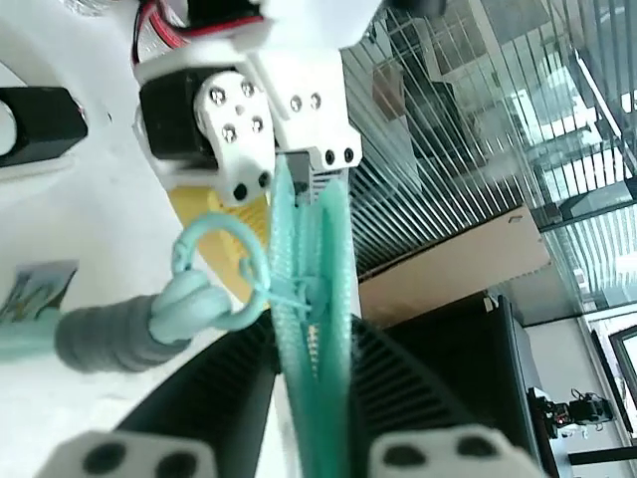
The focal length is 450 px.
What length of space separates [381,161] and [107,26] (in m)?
0.81

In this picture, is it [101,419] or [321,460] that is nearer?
[321,460]

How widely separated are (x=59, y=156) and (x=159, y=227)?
98mm

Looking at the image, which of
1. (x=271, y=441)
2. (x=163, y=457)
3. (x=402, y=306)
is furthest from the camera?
(x=402, y=306)

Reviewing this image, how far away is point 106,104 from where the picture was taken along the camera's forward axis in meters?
0.39

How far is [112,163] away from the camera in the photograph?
0.37m

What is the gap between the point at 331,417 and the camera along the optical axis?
103mm

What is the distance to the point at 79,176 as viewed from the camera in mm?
341

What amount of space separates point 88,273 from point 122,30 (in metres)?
0.25

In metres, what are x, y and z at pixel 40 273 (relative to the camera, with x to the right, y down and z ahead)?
(-0.189, 0.022, 0.295)

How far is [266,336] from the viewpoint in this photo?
11.5 centimetres

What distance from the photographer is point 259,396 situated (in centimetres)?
10.3

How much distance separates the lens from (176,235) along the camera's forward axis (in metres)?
0.41

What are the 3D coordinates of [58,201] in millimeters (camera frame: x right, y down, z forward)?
(-192, -27, 320)

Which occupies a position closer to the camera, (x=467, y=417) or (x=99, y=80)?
(x=467, y=417)

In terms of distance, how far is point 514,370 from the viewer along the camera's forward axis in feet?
2.03

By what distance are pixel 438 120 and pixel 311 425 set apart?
103.9 cm

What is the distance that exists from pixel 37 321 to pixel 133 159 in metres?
0.16

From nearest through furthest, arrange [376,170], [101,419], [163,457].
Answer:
[163,457], [101,419], [376,170]

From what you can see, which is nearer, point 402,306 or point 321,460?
point 321,460

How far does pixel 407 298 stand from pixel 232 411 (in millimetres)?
1601

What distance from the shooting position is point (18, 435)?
253mm

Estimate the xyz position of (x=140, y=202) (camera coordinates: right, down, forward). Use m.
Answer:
(-0.162, -0.032, 0.387)
